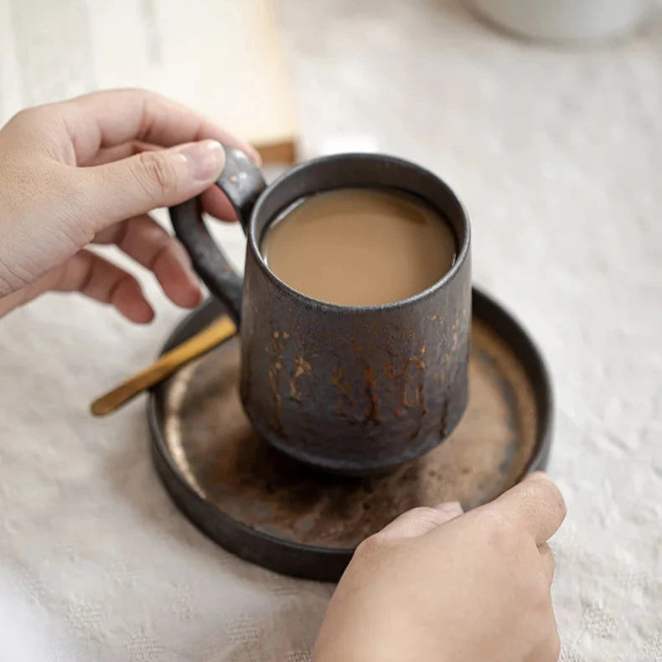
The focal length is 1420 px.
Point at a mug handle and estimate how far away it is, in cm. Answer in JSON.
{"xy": [200, 239], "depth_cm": 52.5}
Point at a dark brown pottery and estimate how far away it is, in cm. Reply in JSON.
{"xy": [325, 503], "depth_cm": 53.6}
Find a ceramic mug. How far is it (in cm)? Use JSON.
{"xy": [333, 346], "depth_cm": 47.4}
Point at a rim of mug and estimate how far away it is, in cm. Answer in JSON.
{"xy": [354, 307], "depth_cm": 46.4}
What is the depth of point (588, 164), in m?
0.68
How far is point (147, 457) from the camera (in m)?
0.57
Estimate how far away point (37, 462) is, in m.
0.57
